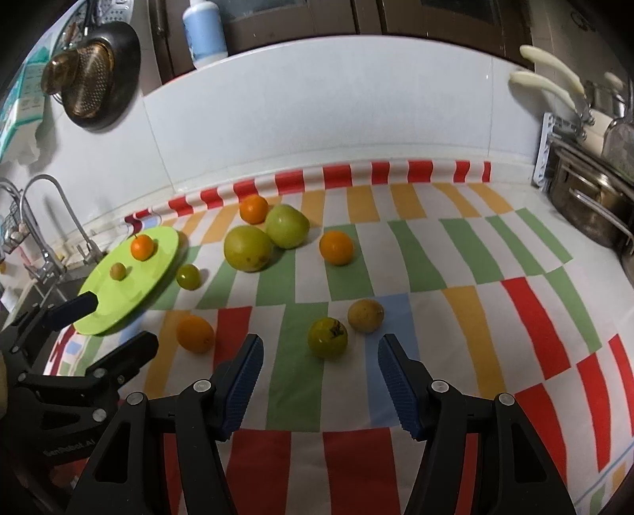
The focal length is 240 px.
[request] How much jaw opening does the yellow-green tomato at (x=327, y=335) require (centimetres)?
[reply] That'd be about 2.7 centimetres.
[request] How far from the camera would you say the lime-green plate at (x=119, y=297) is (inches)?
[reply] That's 9.9 inches.
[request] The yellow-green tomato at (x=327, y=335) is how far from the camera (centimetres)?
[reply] That's 16.1 centimetres.
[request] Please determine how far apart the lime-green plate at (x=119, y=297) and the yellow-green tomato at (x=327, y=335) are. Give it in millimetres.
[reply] I get 294 millimetres.
